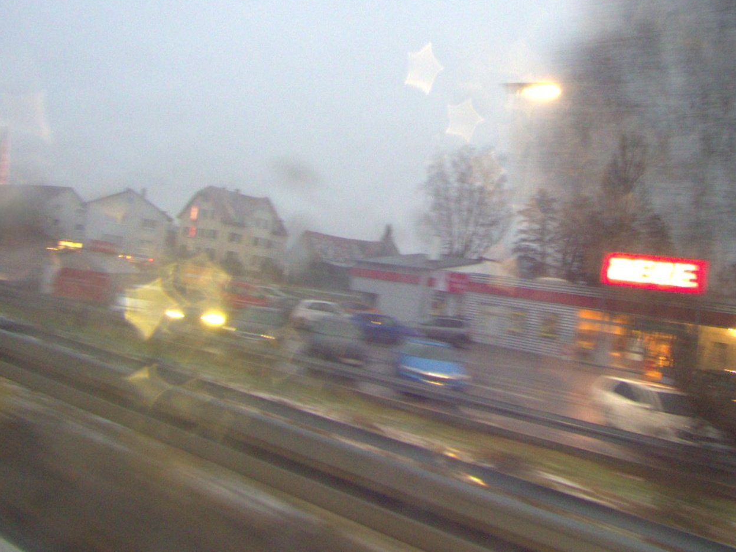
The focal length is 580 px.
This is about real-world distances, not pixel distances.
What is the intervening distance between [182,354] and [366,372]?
22.3ft

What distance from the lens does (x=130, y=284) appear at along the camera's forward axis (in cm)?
2861

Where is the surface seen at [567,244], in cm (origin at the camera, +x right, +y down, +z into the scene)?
(177, -27, 499)

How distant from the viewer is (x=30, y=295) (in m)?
25.6

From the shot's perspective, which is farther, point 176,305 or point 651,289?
point 176,305

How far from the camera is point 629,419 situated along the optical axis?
13651 millimetres

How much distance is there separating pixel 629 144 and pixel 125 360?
16238 millimetres

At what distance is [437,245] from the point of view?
167 feet

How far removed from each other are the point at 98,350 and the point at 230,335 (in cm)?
376

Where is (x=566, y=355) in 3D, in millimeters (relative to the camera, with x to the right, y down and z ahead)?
(12617, 4847, 35787)

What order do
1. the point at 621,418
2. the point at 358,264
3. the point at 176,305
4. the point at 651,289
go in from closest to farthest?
the point at 651,289 → the point at 621,418 → the point at 176,305 → the point at 358,264

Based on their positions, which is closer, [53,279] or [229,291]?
[53,279]

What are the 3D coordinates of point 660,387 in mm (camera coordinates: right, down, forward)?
(2702, 995, 5119)

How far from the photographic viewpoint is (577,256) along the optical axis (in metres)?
5.07

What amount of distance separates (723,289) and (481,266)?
47.6 metres

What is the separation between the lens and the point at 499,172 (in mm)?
5780

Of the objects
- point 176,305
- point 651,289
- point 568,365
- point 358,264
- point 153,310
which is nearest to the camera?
point 651,289

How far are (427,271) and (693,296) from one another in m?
41.2

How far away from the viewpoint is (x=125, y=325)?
77.0 feet

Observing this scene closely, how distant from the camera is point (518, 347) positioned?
37958 millimetres

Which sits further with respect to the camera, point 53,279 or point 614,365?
point 53,279

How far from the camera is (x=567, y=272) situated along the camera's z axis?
5701mm

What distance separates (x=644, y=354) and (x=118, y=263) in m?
26.5
